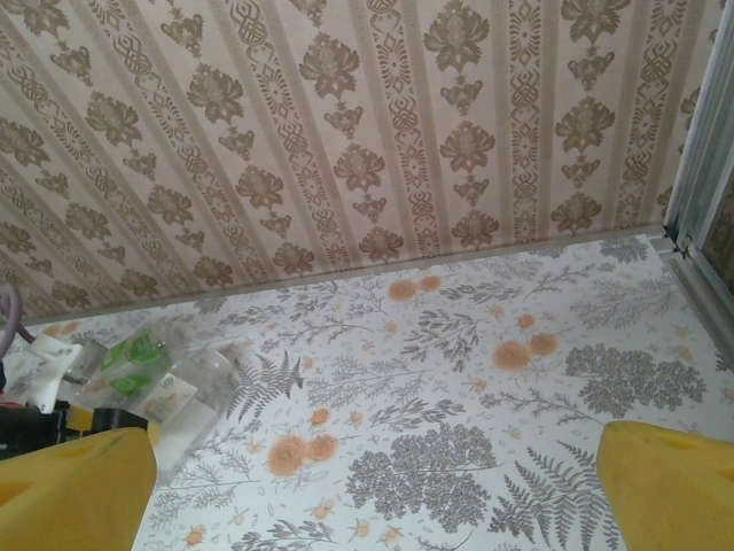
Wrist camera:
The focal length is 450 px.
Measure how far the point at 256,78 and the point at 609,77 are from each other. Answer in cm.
40.2 cm

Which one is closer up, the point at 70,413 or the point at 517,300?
The point at 70,413

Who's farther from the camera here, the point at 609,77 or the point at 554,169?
The point at 554,169

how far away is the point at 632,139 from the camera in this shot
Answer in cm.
55.3 cm

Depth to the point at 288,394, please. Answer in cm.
56.2 cm

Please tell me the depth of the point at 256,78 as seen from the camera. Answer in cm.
51.4 cm

